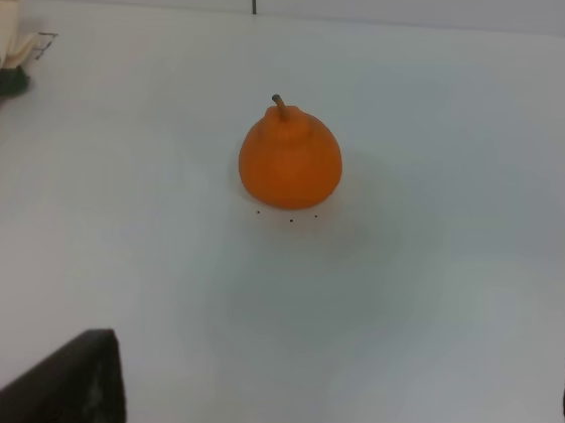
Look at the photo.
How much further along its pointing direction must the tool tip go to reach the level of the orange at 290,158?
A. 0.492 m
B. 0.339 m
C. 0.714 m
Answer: B.
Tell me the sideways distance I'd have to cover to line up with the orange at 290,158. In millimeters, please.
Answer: left: 17 mm
